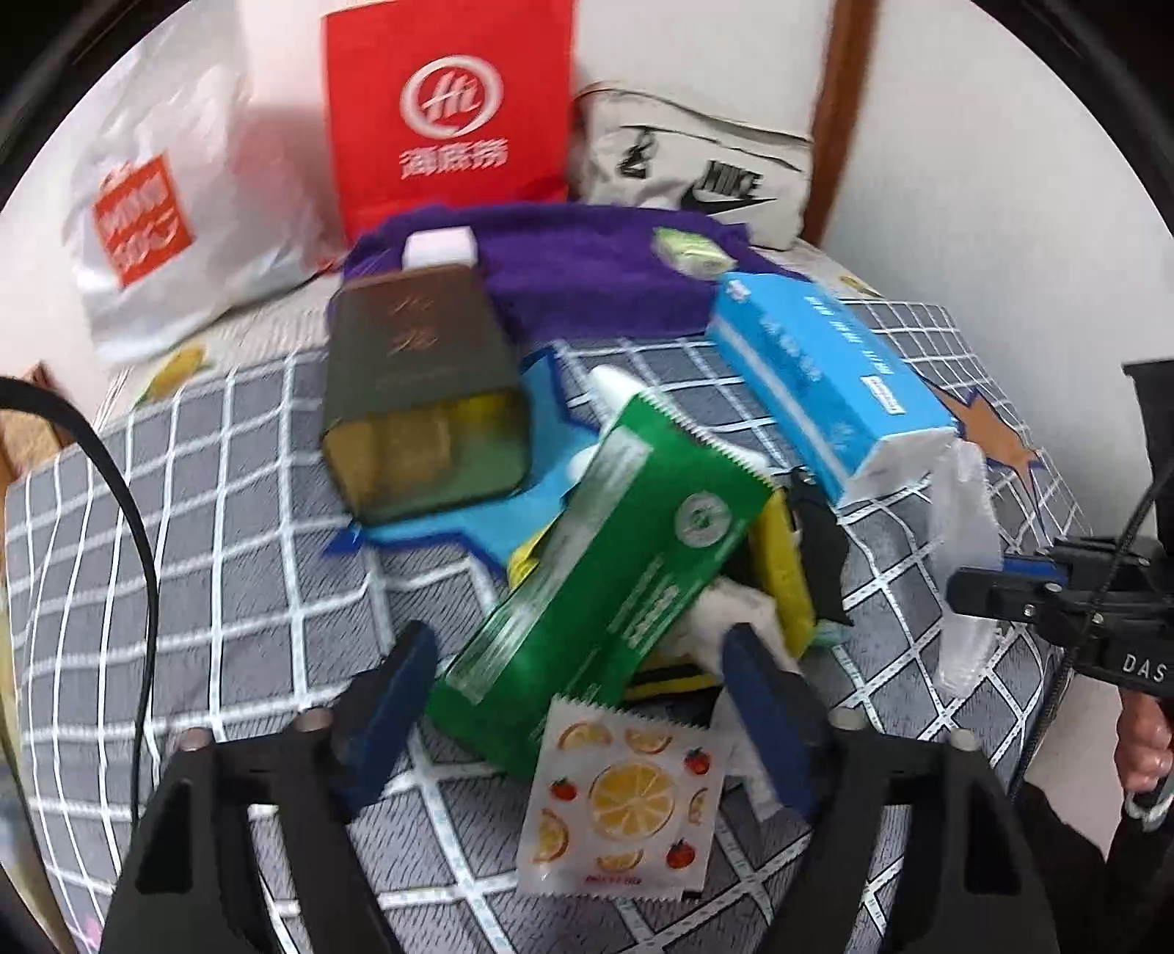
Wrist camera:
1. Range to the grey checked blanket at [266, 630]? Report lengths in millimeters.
Around 146 mm.
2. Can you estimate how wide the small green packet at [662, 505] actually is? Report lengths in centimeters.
Around 4.3 cm.
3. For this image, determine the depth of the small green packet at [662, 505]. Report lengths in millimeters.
Around 135 mm.
